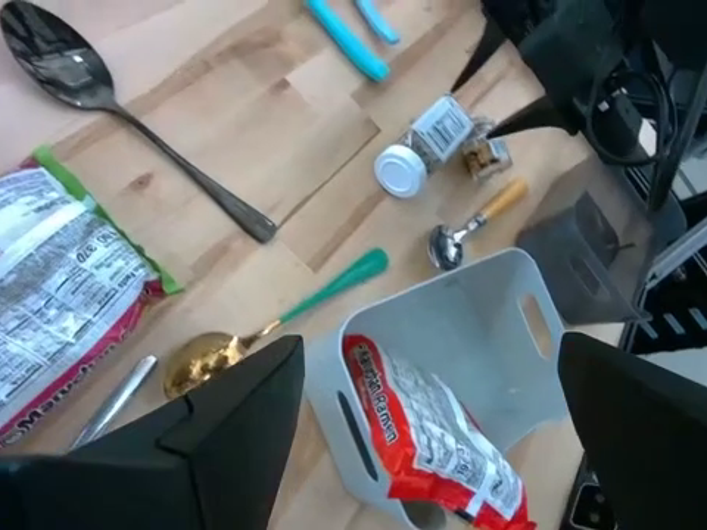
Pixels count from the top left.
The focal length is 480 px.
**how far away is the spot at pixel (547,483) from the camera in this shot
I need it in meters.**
Maybe 0.418 meters.

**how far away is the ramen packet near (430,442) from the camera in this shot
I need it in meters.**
Maybe 0.252 meters.

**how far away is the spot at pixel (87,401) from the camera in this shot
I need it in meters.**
Maybe 0.277 meters.

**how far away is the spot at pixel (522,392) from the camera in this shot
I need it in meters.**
Maybe 0.405 meters.

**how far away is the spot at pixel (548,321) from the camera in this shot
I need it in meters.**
Maybe 0.375 meters.

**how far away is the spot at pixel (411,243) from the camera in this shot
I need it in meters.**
Maybe 0.421 meters.

